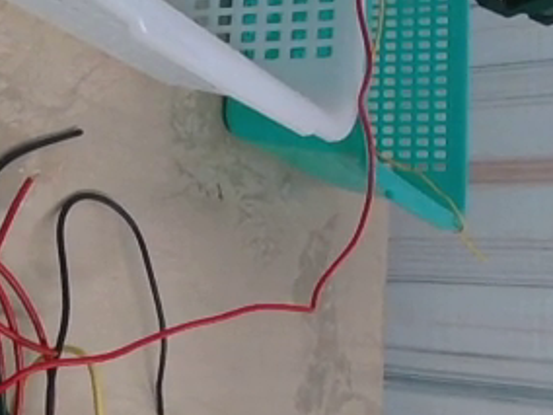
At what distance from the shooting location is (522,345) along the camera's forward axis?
32.44 inches

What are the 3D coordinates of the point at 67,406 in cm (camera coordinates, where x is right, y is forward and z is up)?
(-9.9, 35.4, -9.5)

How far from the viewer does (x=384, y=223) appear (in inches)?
31.94

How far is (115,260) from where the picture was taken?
38.9 cm

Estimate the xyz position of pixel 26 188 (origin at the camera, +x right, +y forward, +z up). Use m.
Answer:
(-0.105, 0.309, 0.008)

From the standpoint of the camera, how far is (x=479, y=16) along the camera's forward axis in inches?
35.30

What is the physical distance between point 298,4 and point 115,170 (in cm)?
13.7

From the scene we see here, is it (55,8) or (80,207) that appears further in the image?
(80,207)

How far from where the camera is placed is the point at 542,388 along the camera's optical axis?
31.92 inches

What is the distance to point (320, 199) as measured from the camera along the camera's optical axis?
64.9cm

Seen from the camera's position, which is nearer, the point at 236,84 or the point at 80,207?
the point at 236,84

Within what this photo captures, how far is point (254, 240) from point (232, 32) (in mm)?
167

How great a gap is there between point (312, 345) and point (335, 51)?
296 mm

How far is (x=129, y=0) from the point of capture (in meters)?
0.223

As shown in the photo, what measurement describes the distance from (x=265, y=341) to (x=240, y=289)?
0.183ft

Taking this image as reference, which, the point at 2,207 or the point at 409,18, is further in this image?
the point at 409,18

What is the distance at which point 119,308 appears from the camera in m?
0.392

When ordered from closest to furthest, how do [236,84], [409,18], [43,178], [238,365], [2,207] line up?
1. [236,84]
2. [2,207]
3. [43,178]
4. [238,365]
5. [409,18]

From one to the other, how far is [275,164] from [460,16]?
224mm

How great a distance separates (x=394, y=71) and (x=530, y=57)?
262 millimetres

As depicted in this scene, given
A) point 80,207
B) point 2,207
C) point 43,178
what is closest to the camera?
point 2,207

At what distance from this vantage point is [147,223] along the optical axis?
0.416m

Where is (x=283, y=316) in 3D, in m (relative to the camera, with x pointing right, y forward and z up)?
(0.003, 0.581, -0.081)
